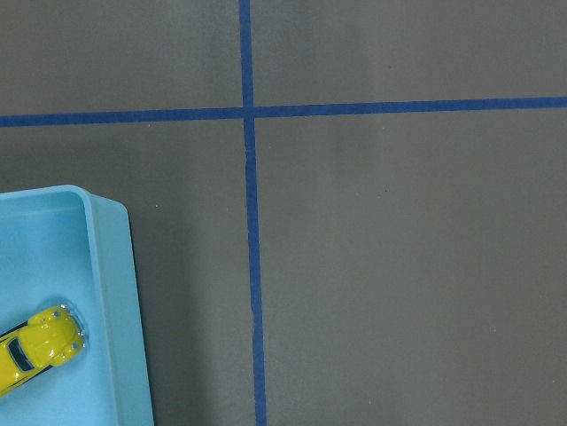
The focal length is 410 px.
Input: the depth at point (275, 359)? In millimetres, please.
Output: about 384 millimetres
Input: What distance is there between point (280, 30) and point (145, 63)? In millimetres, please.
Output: about 127 millimetres
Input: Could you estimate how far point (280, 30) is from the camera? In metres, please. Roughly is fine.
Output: about 0.38 metres
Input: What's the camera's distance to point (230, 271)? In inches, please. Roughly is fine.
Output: about 15 inches
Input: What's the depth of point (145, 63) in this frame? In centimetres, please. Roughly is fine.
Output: about 37 centimetres
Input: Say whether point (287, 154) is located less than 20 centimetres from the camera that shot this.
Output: nope
